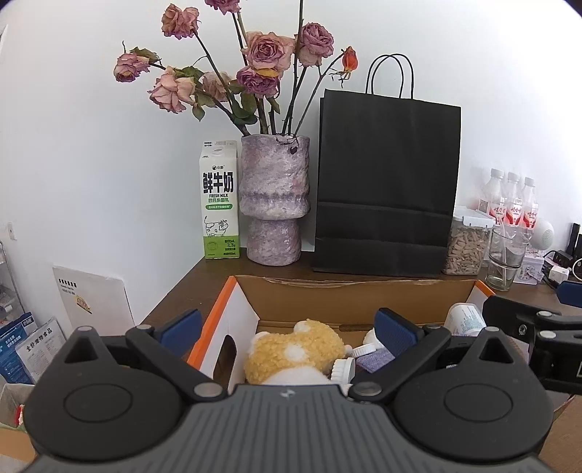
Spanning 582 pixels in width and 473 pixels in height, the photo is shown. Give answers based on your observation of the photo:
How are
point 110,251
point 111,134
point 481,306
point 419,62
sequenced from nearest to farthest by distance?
point 481,306 < point 419,62 < point 111,134 < point 110,251

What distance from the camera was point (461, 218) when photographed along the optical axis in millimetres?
432

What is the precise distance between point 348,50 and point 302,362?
37.5cm

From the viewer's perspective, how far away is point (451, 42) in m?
0.40

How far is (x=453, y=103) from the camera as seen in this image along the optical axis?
0.46m

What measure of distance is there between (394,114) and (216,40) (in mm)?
423

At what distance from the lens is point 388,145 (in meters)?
0.42

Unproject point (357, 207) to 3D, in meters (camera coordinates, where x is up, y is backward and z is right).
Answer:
(0.063, -0.461, 0.120)

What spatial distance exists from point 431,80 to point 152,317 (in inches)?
26.99

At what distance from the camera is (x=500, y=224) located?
47.0cm

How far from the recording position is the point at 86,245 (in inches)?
27.90

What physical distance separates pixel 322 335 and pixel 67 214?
0.90 metres

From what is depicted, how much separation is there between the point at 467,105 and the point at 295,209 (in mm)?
462

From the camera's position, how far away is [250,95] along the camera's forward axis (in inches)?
16.74

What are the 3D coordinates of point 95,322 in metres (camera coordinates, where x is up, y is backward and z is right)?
(-0.303, -0.816, -0.741)

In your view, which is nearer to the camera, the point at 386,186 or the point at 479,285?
the point at 479,285

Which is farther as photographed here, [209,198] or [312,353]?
[209,198]

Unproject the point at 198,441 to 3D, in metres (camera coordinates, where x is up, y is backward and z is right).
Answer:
(-0.039, -0.041, -0.018)

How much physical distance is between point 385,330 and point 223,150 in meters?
0.46

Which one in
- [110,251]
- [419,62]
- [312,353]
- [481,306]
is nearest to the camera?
[312,353]

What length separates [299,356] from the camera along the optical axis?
21.4cm

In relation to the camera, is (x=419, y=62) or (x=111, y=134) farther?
(x=111, y=134)

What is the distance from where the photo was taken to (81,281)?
760mm
